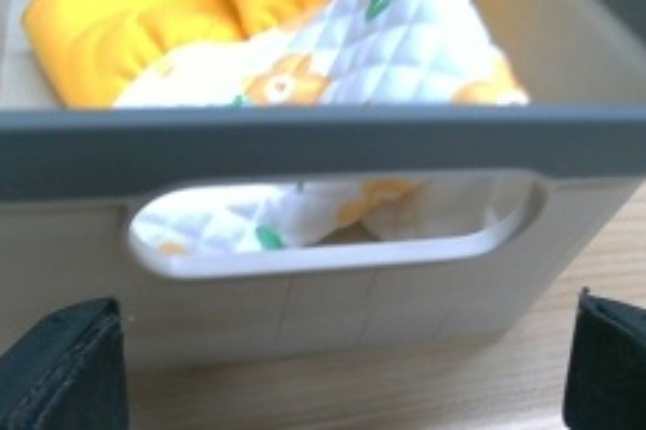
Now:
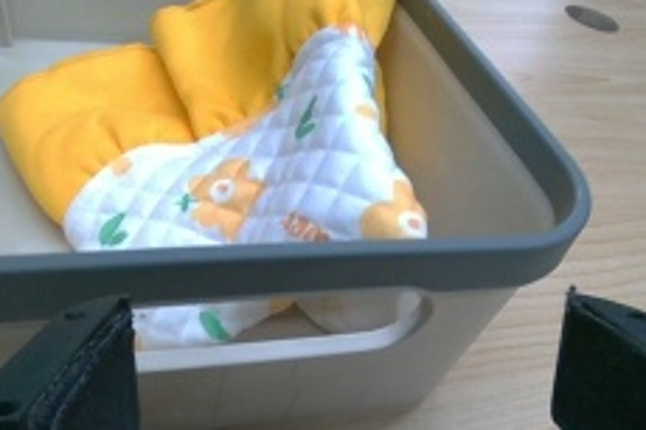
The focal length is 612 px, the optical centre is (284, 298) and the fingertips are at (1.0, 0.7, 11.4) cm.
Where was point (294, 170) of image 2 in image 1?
[366, 55]
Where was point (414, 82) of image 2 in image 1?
out of view
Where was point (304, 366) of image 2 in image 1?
[384, 277]
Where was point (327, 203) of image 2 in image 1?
[409, 88]
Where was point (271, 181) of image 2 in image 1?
[337, 74]
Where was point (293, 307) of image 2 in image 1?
[360, 224]
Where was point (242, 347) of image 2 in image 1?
[313, 251]
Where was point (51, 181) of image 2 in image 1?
[87, 87]
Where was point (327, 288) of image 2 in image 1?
[415, 167]
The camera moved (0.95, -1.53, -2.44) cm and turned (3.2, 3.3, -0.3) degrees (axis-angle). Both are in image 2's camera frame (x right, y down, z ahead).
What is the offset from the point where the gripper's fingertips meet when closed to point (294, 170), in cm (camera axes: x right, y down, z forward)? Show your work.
Match in image 1: (366, 55)
Lens distortion: small
With the camera's turn undone = (366, 55) rotated by (-3.2, -3.3, 0.3) degrees = (330, 95)
Shift in y = 95 - 170 = -75 px
Pixels from centre = 95 - 298 = -203 px
Depth = (focal length * move down - pixels from centre * move ahead) / shift = (612 * (-1.53) - (-203) * (-2.44)) / (-75) = (-936.36 - 495.32) / (-75) = -1431.68 / (-75) = 19.1 cm
Right of the camera = (x - centre x) * depth / focal length = (294 - 284) * 19.1 / 612 = 0.3 cm
Down from the camera = (y - centre y) * depth / focal length = (170 - 298) * 19.1 / 612 = -4.0 cm
Offset = (right, down, depth) - fingertips = (0.3, -4.0, 19.1) - (1.0, 0.7, 11.4) = (-0.7, -4.7, 7.7) cm
Would closing now pinch that exact spot? no
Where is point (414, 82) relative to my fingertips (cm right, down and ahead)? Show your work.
Match in image 1: out of view, so can't triangulate
Depth by eye ≈ 24.7 cm
Right of the camera = (x - centre x) * depth / focal length = (414 - 284) * 24.7 / 612 = 5.2 cm
Down from the camera = (y - centre y) * depth / focal length = (82 - 298) * 24.7 / 612 = -8.7 cm
Offset = (right, down, depth) - fingertips = (5.2, -8.7, 24.7) - (1.0, 0.7, 11.4) = (4.2, -9.4, 13.3) cm
Would closing now pinch that exact spot? no
